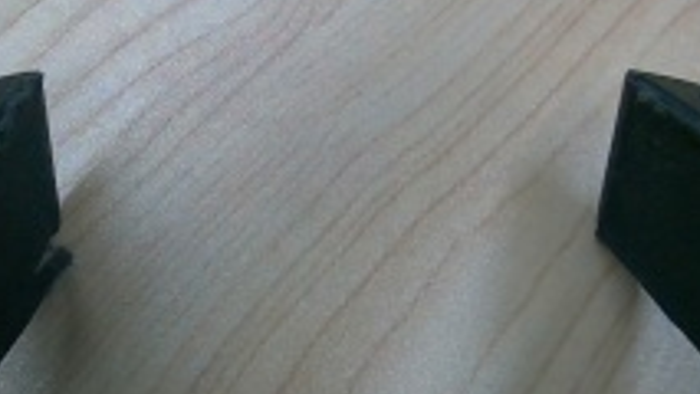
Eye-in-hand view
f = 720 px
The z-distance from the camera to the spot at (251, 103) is 4.2 in.
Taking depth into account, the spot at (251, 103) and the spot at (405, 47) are 1.0 in apart.
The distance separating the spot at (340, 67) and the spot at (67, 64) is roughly 1.7 in.
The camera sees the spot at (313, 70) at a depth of 4.3 in.
